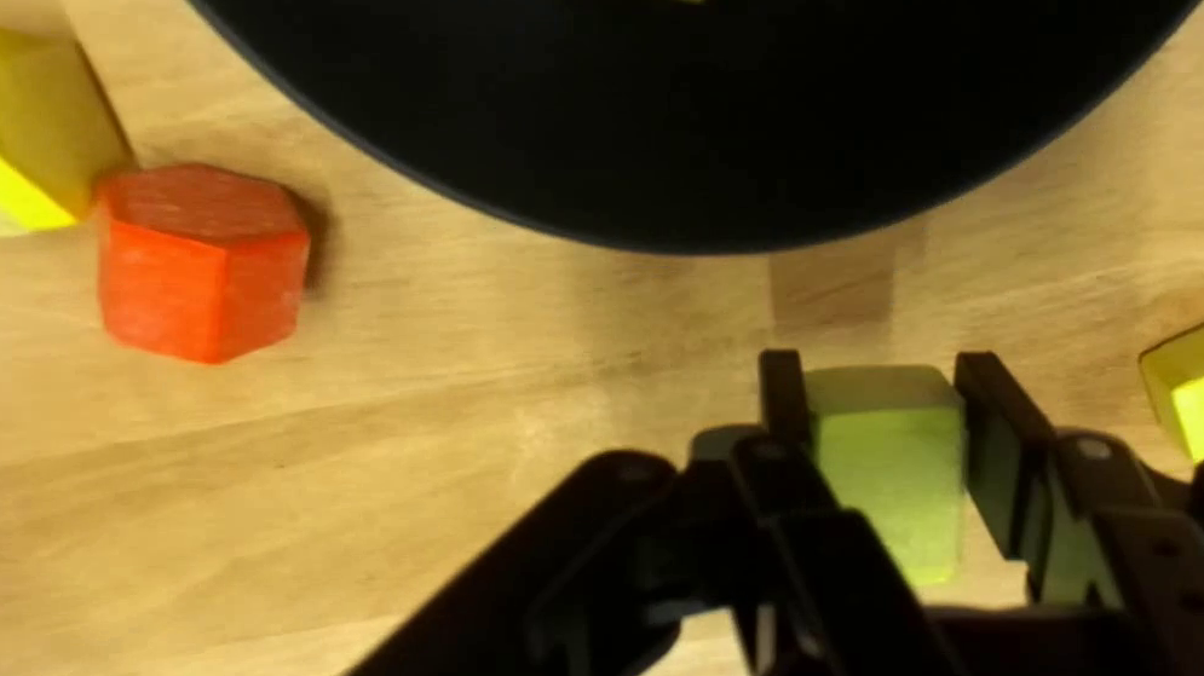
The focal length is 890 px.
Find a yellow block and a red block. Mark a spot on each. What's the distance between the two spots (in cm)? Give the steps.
Yellow block: pixel (36, 138), depth ≈ 17.0 cm
Red block: pixel (203, 241), depth ≈ 17.2 cm
Offset across the image ≈ 3.6 cm
Depth offset = 17.2 - 17.0 = 0.2 cm
Total distance = sqrt(offset across the image^2 + depth offset^2) = sqrt(3.6^2 + 0.2^2) = 3.6 cm
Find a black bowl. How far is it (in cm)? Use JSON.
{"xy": [753, 120], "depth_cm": 16.7}
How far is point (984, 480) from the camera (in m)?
0.15
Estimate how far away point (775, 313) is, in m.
0.23
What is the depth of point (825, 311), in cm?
22.8
